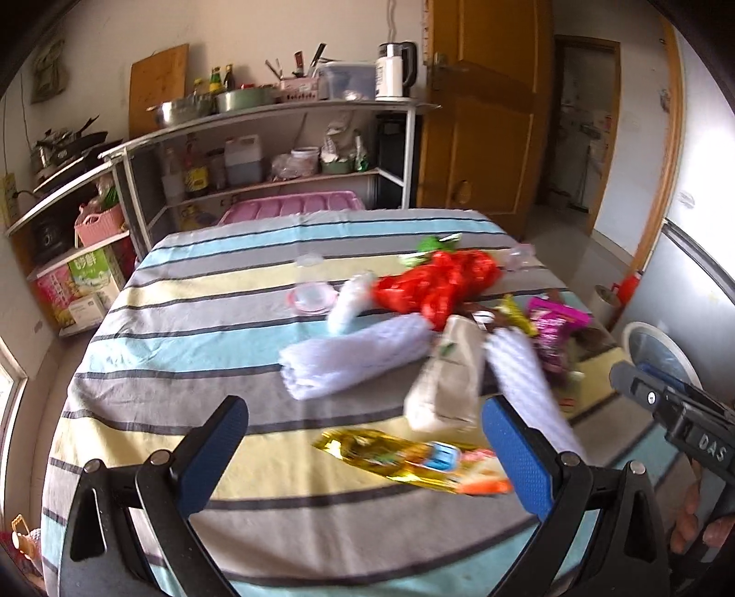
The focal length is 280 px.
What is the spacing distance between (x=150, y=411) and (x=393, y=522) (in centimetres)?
18.7

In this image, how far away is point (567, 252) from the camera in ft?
5.051

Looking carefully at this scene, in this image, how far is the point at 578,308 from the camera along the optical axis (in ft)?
0.878

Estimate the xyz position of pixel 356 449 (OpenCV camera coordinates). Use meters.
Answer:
(-0.004, 0.071, 0.139)

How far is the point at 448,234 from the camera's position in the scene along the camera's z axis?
15.27 inches

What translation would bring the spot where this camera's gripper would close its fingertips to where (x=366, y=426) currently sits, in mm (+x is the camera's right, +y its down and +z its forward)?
(2, 35, 41)

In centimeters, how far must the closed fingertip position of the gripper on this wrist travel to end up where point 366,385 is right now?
6.6

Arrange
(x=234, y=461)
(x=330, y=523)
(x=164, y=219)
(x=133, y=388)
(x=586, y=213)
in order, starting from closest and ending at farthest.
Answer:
(x=330, y=523)
(x=234, y=461)
(x=133, y=388)
(x=164, y=219)
(x=586, y=213)

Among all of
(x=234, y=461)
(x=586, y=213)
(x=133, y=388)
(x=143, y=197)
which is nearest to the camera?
(x=234, y=461)

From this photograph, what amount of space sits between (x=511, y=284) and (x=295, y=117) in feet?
4.065

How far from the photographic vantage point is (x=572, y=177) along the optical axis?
7.694 feet

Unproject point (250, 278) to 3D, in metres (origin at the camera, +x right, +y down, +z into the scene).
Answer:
(-0.125, -0.041, 0.292)

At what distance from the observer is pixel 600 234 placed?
1.748 m

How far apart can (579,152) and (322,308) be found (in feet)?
12.283

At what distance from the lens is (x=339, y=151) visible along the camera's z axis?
41.97 inches

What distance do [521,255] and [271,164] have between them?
1.135 meters

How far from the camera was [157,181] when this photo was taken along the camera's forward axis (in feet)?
2.707

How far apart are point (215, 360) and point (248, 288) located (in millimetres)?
99

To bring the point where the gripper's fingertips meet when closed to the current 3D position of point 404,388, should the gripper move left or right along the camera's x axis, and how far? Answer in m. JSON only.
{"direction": "right", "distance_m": 0.029}

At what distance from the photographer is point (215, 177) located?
0.976 metres

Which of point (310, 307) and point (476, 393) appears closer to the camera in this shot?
point (476, 393)

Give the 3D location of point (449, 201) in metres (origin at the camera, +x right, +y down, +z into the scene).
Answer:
(0.399, -0.535, 1.205)

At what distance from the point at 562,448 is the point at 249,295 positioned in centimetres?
29.2

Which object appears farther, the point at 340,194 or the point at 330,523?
the point at 340,194

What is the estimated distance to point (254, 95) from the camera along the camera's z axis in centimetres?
65.7

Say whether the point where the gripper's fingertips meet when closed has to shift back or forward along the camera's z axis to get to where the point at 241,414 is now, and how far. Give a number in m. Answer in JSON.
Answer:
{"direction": "back", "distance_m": 0.034}

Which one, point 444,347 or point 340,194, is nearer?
point 444,347
